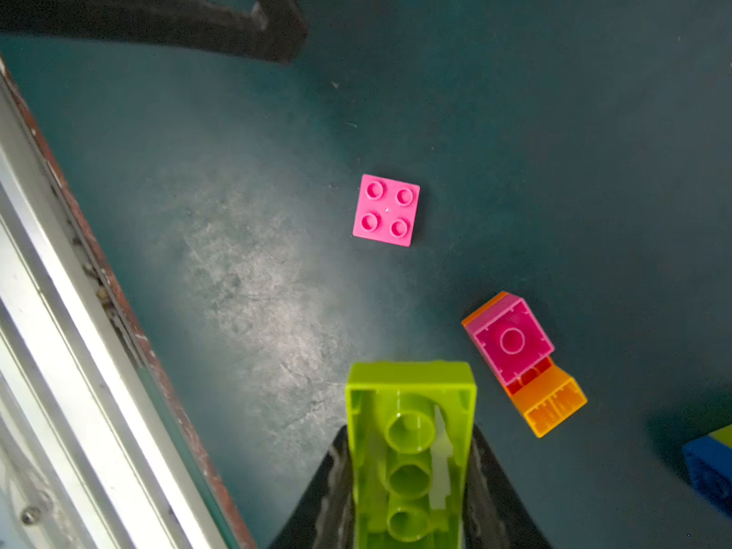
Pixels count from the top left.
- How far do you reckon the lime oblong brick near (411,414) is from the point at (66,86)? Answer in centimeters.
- Roughly 26.0 centimeters
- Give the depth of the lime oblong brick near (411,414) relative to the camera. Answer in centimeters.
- Roughly 7.8 centimeters
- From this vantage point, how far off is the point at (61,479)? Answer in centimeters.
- Roughly 20.9 centimeters
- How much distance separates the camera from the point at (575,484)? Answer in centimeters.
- Roughly 18.9 centimeters
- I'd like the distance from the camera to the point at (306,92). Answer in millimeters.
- Roughly 189 millimeters
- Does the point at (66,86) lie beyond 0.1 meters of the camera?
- Yes
